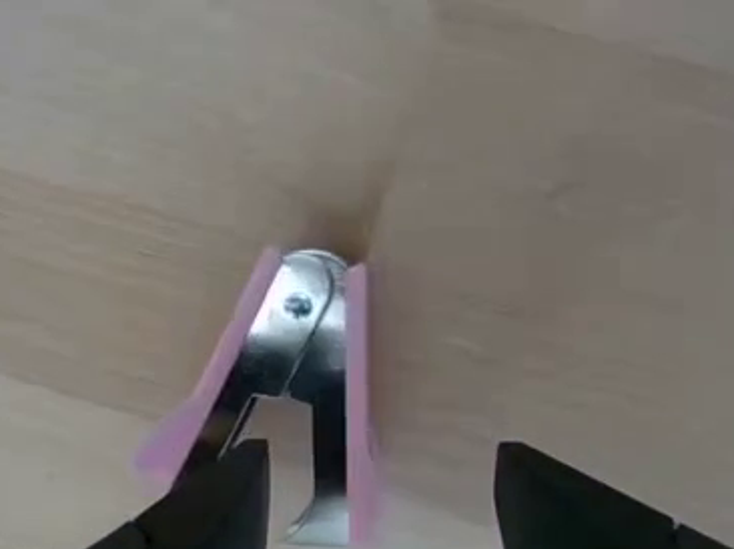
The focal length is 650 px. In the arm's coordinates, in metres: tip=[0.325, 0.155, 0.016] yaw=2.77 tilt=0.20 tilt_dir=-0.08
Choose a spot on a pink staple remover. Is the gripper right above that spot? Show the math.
Pink staple remover: at (289, 391)
Going straight down, the gripper lands at: (407, 393)
Error right in the image ≈ -0.021 m
Error up in the image ≈ 0.006 m
Image right, in the arm's axes = (cos(yaw), sin(yaw)) = (cos(2.77), sin(2.77)) = (-0.932, 0.363)
Image up, in the arm's axes = (-sin(yaw), cos(yaw)) = (-0.363, -0.932)
Move = error right · image right + error up · image up = -0.021 · (-0.932, 0.363) + 0.006 · (-0.363, -0.932) = (0.017, -0.013) m
New position = tip + move = (0.325, 0.155) + (0.017, -0.013) = (0.342, 0.142) m
Length of the move = √(0.017² + (-0.013)²) = 0.021 m
Lined up (within 0.02 m)? 0.021 ≥ 0.02, so no
